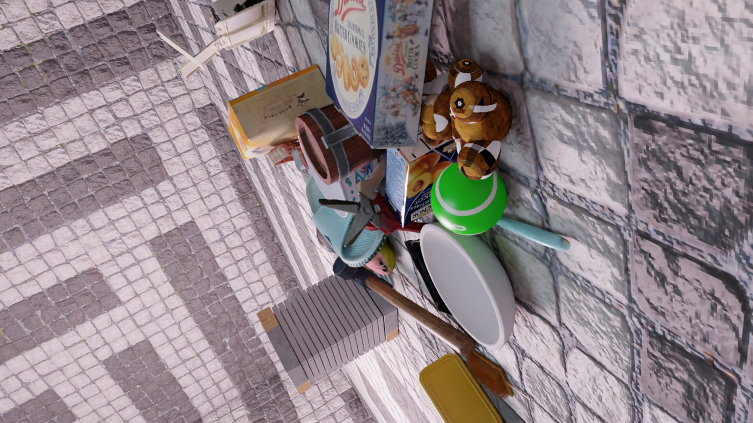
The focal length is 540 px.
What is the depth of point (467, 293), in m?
0.55
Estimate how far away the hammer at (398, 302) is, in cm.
86.9
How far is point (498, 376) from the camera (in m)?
0.70
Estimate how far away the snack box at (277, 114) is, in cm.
87.0
